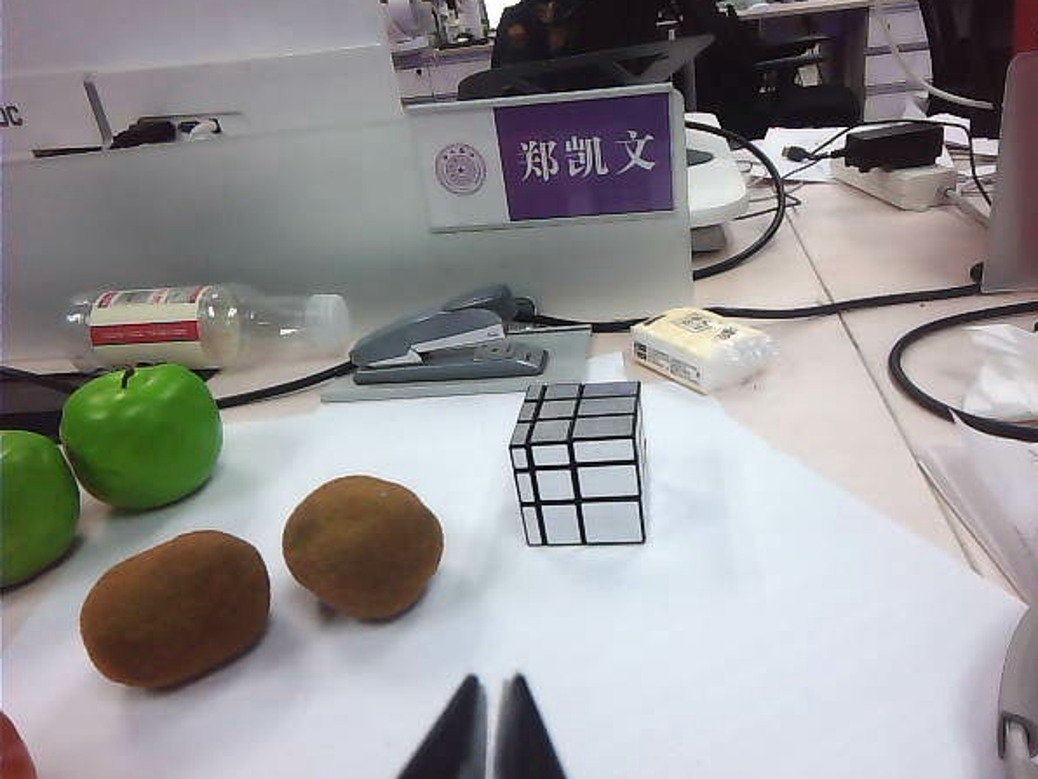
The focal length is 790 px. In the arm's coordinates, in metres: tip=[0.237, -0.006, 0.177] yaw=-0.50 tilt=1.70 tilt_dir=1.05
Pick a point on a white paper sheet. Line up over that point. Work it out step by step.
White paper sheet: pixel (784, 649)
Where the gripper would land: below the picture
Gap right in the picture ~ 0.071 m
Gap up in the picture ~ 0.165 m
Picture right, in the arm's axes = (cos(yaw), sin(yaw)) = (cos(-0.50), sin(-0.50)) = (0.878, -0.479)
Picture up, in the arm's axes = (-sin(yaw), cos(yaw)) = (0.479, 0.878)
Move = gap right * picture right + gap up * picture up = 0.071 * (0.878, -0.479) + 0.165 * (0.479, 0.878) = (0.141, 0.111) m
Target = tip + move = (0.237, -0.006) + (0.141, 0.111) = (0.378, 0.105) m
Length of the move = sqrt(0.141**2 + 0.111**2) = 0.179 m
Already lined up (within 0.02 m)? 0.179 >= 0.02, so no
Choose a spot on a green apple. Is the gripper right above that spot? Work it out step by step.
Green apple: pixel (141, 427)
Where the gripper would land: below the picture
Gap right in the picture ~ -0.233 m
Gap up in the picture ~ 0.297 m
Picture right, in the arm's axes = (cos(yaw), sin(yaw)) = (cos(-0.50), sin(-0.50)) = (0.878, -0.479)
Picture up, in the arm's axes = (-sin(yaw), cos(yaw)) = (0.479, 0.878)
Move = gap right * picture right + gap up * picture up = -0.233 * (0.878, -0.479) + 0.297 * (0.479, 0.878) = (-0.062, 0.372) m
Target = tip + move = (0.237, -0.006) + (-0.062, 0.372) = (0.175, 0.366) m
Length of the move = sqrt((-0.062)**2 + 0.372**2) = 0.377 m
Lined up (within 0.02 m)? 0.377 >= 0.02, so no
